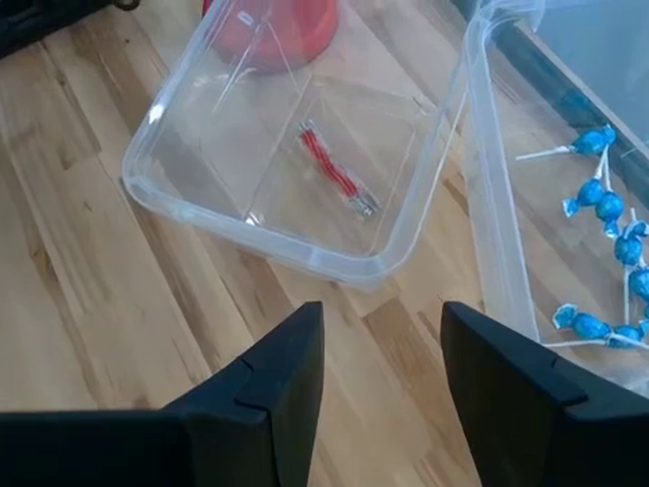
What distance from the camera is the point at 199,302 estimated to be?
1.315 feet

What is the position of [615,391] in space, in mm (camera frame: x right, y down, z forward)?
(42, 21, 60)

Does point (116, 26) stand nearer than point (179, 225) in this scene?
No

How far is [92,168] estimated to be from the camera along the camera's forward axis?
459 millimetres

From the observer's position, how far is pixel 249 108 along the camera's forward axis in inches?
18.20

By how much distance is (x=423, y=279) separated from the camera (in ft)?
1.260

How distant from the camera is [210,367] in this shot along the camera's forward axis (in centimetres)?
38.1

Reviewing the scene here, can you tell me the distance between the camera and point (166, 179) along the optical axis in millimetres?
445

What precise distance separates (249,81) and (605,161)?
1.189 feet

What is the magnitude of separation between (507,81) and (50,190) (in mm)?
477

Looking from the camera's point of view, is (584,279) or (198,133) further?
(198,133)

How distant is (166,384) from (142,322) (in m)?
0.061

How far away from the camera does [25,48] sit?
0.522 meters

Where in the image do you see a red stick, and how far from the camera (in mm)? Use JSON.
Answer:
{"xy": [338, 171], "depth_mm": 427}

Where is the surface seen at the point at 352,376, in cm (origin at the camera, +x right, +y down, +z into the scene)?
(2.4, 11.1, 36.5)

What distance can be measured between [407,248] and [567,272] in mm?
211

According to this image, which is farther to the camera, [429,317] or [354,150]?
[354,150]

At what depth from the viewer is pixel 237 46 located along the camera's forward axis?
19.25 inches
